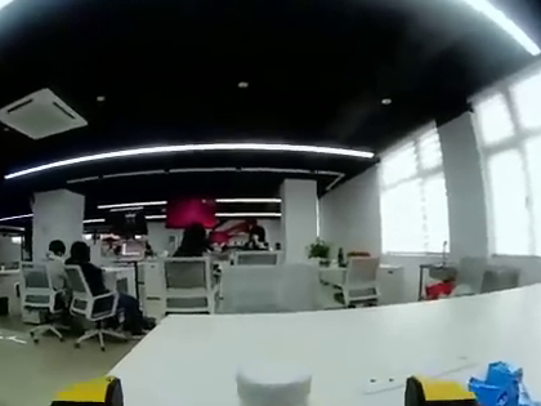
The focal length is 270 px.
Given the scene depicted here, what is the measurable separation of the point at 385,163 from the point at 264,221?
7.921ft

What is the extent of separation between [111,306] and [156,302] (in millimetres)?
1098

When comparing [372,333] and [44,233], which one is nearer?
[372,333]

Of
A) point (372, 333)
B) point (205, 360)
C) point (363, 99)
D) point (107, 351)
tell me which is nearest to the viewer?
point (205, 360)

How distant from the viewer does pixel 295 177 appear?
16.646ft

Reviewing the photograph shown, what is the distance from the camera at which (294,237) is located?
475.0 cm

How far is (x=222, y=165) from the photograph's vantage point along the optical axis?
467.5cm

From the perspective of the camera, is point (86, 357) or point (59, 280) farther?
point (59, 280)

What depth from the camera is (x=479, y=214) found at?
225.3cm

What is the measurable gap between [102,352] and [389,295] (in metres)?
3.335

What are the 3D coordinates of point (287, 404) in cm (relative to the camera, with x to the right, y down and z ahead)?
(0.7, 8.2, 9.0)

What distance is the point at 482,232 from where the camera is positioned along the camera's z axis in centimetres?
219.4

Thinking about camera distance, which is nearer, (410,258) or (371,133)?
(410,258)

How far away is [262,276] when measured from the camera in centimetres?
123.6

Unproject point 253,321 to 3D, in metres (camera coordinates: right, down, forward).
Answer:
(-0.056, 0.366, 0.792)

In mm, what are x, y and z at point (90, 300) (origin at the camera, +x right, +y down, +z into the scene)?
(-1875, 919, 2240)

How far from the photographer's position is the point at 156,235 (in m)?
4.491

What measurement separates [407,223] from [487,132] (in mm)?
1808

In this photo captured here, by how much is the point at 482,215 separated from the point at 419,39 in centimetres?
190.1

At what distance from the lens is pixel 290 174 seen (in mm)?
5050

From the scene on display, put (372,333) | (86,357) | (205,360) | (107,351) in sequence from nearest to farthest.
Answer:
(205,360) → (372,333) → (86,357) → (107,351)

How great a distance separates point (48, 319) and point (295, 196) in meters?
4.496

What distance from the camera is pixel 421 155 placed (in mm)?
3389
